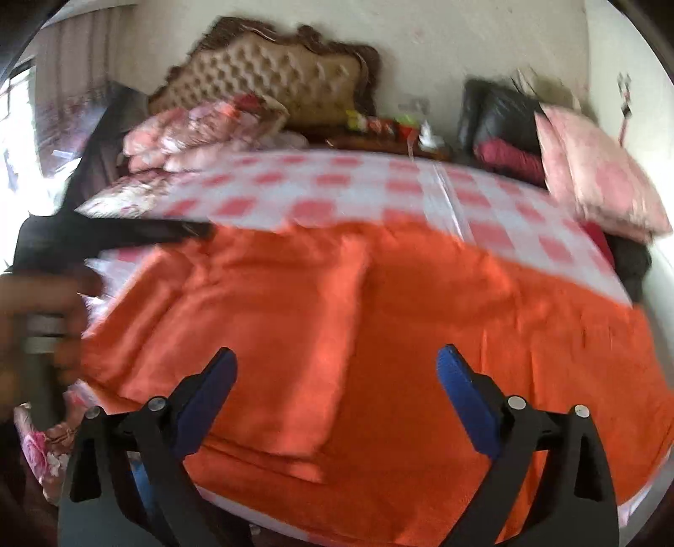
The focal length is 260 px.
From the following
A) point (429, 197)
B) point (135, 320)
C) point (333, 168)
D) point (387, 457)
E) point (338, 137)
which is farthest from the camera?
point (338, 137)

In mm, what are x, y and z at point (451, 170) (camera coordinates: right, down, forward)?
(229, -221, 460)

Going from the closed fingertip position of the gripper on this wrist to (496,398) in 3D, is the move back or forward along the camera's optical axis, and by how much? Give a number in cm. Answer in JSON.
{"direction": "back", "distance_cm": 6.2}

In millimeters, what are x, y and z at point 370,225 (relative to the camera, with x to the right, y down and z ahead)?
(32, -53, 252)

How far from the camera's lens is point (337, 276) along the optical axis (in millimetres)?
201

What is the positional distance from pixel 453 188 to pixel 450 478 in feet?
1.336

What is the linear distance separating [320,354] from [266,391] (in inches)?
1.60

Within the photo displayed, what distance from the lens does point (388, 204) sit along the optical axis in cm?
33.3

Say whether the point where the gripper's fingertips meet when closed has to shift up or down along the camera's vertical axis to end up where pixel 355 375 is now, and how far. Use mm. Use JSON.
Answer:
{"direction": "down", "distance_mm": 21}

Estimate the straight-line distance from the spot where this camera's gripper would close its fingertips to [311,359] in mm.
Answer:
35

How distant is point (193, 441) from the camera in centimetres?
6.2

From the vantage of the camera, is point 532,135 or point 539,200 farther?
point 532,135

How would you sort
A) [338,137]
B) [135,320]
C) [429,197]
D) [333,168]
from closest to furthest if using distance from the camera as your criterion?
[135,320]
[429,197]
[333,168]
[338,137]

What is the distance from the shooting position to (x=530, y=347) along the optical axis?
0.435ft

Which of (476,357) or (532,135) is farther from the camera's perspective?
(532,135)

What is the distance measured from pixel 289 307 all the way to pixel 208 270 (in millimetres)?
91

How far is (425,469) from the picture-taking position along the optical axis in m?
0.101

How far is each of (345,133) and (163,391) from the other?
1.424m

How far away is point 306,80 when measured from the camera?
1211 mm

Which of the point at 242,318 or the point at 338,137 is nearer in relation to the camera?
the point at 242,318

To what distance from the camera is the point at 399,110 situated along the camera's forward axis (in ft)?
4.100

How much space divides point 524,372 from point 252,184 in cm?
44.1

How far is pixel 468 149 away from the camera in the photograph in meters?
1.011

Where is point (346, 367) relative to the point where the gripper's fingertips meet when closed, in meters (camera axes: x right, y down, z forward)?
(0.003, 0.017, 0.021)

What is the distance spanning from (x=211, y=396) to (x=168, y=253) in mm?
209

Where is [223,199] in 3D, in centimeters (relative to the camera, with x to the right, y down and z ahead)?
(-17.9, -12.4, 36.4)

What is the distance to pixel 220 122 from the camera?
3.183ft
